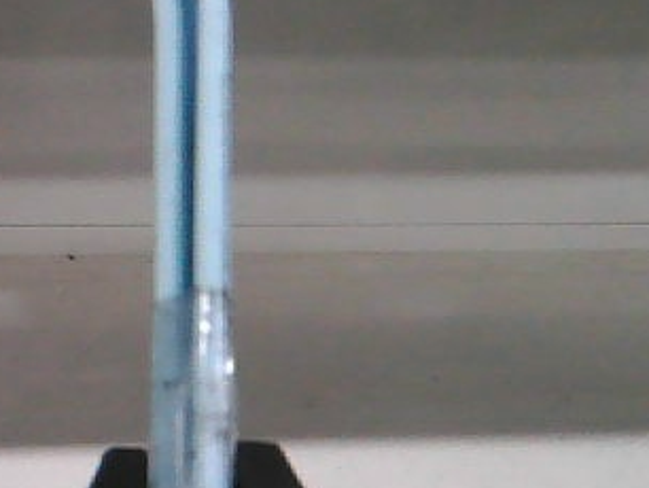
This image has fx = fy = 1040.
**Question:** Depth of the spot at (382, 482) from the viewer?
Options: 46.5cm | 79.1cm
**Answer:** 46.5cm

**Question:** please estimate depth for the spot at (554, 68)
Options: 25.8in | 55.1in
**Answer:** 25.8in

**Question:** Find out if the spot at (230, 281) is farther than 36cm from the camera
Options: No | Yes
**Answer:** Yes

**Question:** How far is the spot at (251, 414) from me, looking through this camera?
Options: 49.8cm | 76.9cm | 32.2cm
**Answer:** 49.8cm

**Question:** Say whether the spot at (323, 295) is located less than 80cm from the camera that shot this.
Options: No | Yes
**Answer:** Yes

